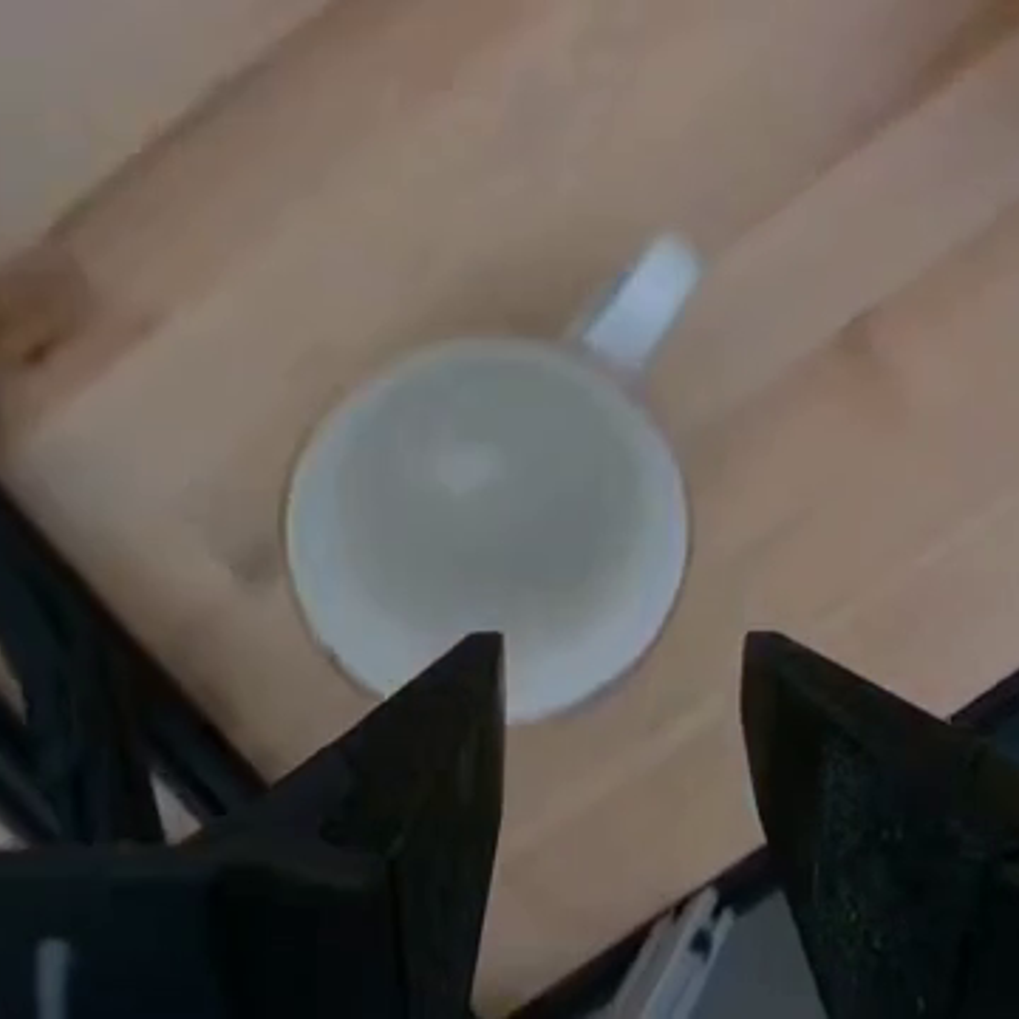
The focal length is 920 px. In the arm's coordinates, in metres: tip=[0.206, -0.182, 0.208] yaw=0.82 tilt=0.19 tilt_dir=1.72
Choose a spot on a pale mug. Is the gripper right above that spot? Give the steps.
Pale mug: at (488, 522)
Spot straight below the gripper: (543, 515)
Offset right in the picture ≈ -0.013 m
Offset up in the picture ≈ -0.001 m
Picture right, in the arm's axes = (cos(yaw), sin(yaw)) = (cos(0.82), sin(0.82)) = (0.682, 0.731)
Picture up, in the arm's axes = (-sin(yaw), cos(yaw)) = (-0.731, 0.682)
Move = offset right × picture right + offset up × picture up = -0.013 × (0.682, 0.731) + (-0.001) × (-0.731, 0.682) = (-0.008, -0.010) m
New position = tip + move = (0.206, -0.182) + (-0.008, -0.010) = (0.198, -0.192) m
Length of the move = √((-0.008)² + (-0.010)²) = 0.013 m
Lined up (within 0.02 m)? 0.013 < 0.02, so yes
